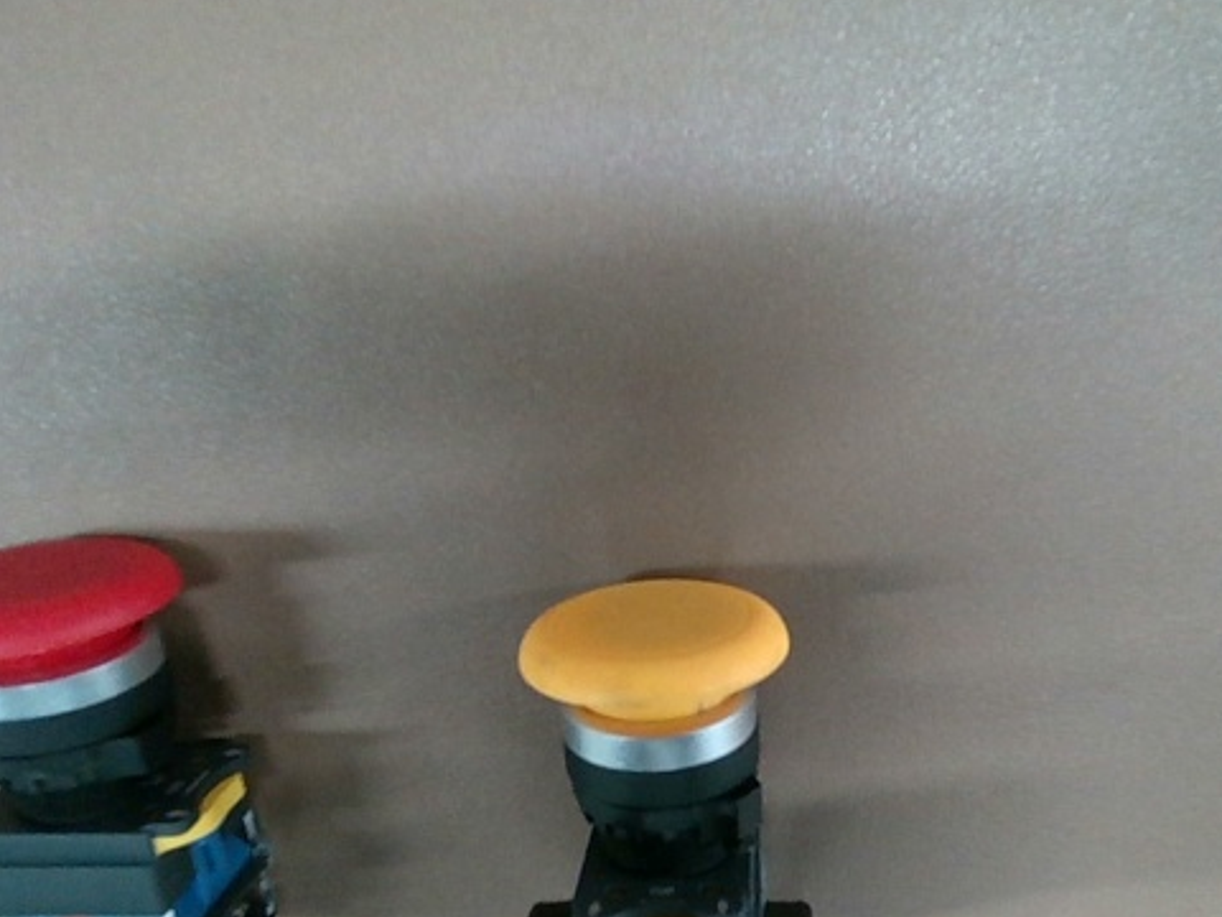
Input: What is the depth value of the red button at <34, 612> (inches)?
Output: 5.6
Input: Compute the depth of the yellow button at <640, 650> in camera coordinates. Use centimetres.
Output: 14.3
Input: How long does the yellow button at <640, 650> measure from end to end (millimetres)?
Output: 40
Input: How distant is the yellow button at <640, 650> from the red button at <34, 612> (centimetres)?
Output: 8.8
